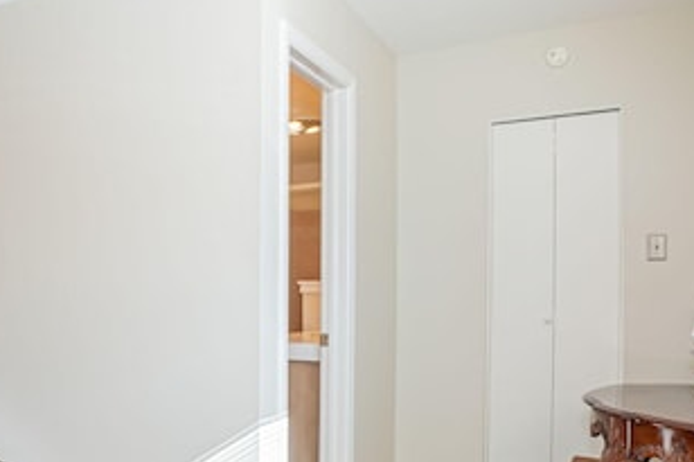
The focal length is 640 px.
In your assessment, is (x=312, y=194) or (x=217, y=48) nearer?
(x=217, y=48)

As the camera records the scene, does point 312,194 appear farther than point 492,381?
Yes

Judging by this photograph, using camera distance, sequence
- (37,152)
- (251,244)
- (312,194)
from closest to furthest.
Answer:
(251,244)
(37,152)
(312,194)

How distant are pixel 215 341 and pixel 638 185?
224 centimetres

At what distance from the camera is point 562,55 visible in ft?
11.8

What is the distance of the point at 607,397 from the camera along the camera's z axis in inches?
98.2

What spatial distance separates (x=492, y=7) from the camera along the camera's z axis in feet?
11.0

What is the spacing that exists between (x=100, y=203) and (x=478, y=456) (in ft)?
7.70

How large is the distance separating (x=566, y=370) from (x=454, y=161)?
123 centimetres

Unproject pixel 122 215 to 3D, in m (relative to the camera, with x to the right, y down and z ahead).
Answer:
(-0.92, -0.06, 2.53)

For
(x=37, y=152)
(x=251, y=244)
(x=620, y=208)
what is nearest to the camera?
(x=251, y=244)

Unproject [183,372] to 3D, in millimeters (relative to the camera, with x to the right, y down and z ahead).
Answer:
(-624, 542, 2346)

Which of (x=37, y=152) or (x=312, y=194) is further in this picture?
(x=312, y=194)

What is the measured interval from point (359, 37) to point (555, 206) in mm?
1309

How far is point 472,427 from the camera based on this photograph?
3.54 meters

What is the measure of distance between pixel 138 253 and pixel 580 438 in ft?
7.79

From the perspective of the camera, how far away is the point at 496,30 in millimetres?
3608

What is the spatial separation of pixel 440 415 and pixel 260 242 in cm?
182

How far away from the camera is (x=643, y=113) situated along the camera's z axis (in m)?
3.46

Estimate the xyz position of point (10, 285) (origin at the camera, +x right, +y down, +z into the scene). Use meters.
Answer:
(-1.57, 0.25, 2.77)

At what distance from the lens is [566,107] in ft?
11.7

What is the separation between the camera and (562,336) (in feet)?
11.5

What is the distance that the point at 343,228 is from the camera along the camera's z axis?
3.08m
